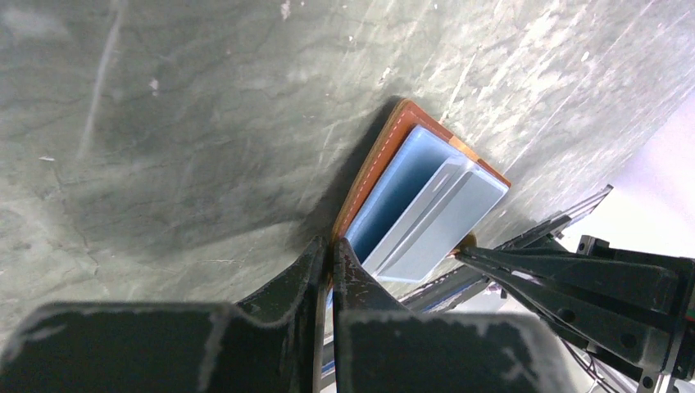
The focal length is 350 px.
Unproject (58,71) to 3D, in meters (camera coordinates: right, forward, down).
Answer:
(-0.060, 0.073, -0.027)

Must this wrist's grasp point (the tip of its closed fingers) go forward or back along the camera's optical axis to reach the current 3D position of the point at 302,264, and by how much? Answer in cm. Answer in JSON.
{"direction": "back", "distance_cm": 4.2}

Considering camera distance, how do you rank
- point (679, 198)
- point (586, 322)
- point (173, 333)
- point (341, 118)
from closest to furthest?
point (173, 333) < point (341, 118) < point (586, 322) < point (679, 198)

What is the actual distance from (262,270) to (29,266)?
3.37 inches

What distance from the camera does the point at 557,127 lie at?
272 millimetres

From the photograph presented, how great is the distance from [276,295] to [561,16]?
0.188 meters

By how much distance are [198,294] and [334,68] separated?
4.22 inches

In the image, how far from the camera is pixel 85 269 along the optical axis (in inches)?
4.27

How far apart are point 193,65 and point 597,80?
28.4cm

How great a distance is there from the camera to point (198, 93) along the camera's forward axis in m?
0.093

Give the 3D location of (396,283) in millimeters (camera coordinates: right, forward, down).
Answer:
(41, 293, 70)

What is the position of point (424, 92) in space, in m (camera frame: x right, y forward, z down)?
(0.033, 0.148, -0.045)

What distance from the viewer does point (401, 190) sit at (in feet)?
0.555

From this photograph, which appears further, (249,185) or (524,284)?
(524,284)

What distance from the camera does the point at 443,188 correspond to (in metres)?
0.190

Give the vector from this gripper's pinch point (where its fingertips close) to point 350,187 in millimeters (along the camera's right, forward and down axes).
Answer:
(8, 13, -23)

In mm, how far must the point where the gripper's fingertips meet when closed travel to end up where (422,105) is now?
70

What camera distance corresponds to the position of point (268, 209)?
0.457 feet

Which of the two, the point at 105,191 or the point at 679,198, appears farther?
the point at 679,198

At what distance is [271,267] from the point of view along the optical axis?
0.551ft

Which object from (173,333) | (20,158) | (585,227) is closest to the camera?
(173,333)

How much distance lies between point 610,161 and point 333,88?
53.9cm

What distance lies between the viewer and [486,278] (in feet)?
1.584

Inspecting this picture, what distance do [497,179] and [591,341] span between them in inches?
4.62

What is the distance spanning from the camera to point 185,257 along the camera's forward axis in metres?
0.130

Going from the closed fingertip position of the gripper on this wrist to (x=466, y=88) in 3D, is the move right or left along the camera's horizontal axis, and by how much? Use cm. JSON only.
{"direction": "right", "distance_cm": 6.2}
